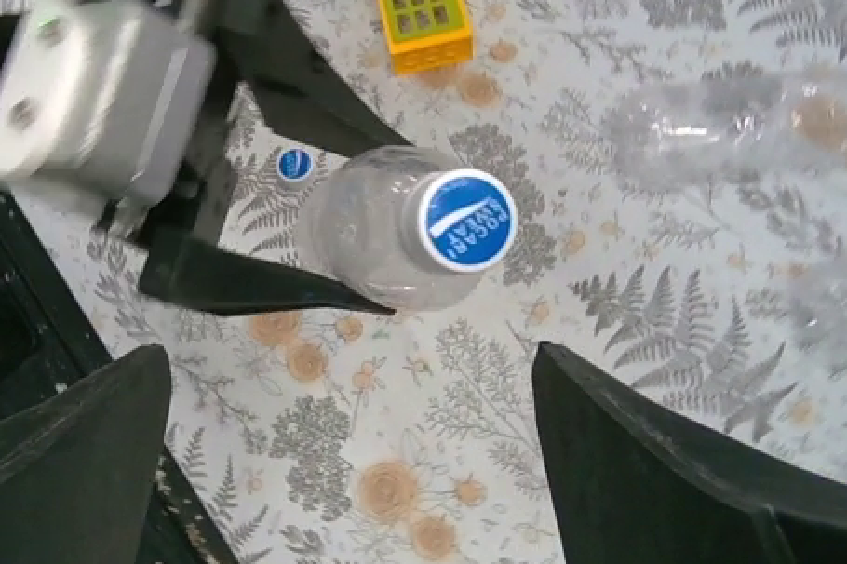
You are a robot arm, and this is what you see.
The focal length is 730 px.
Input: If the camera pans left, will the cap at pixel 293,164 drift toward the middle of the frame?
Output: yes
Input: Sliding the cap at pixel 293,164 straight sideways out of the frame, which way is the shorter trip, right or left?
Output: left
